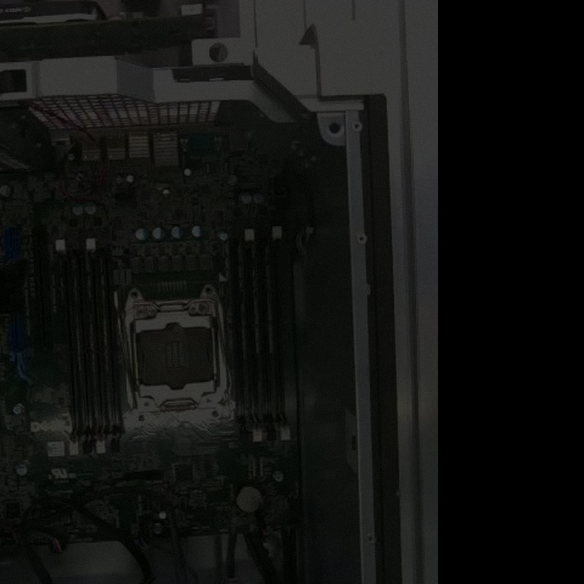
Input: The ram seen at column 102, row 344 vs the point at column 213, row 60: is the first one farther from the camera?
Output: Yes
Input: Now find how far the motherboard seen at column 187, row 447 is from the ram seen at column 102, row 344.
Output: 4.0 inches
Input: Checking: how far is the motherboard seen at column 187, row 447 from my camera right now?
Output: 14.6 inches
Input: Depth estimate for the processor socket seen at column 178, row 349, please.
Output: 14.2 inches
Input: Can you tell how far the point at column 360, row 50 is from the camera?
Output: 8.3 inches
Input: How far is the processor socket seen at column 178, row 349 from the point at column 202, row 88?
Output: 7.9 inches
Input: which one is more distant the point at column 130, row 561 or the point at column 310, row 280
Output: The point at column 130, row 561
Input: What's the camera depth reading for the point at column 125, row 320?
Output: 14.0 inches
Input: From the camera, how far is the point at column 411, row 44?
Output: 15.1 inches
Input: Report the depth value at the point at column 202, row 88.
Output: 8.6 inches
